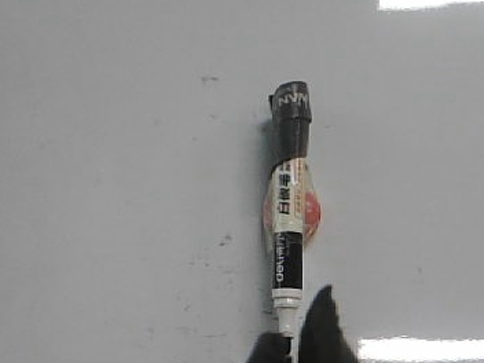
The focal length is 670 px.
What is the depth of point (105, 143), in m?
0.36
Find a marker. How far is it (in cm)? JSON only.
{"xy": [292, 212], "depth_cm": 32.5}
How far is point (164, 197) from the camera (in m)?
0.35
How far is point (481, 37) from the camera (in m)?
0.37
